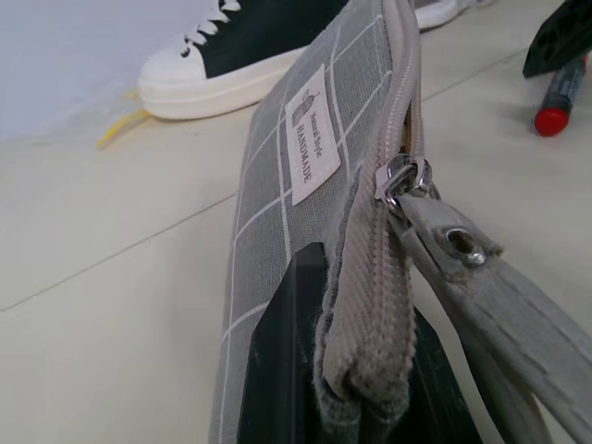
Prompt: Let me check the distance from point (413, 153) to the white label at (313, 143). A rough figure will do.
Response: Approximately 5 centimeters.

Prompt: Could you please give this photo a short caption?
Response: Grey checked zip pouch near a sneaker

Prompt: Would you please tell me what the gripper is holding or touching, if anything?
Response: A grey checked zip pouch

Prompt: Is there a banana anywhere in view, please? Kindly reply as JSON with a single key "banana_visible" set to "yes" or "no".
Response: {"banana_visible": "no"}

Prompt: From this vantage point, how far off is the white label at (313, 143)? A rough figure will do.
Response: Approximately 13 centimeters.

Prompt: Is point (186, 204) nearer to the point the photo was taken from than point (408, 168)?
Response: No.

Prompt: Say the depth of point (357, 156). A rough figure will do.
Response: Approximately 10 centimeters.

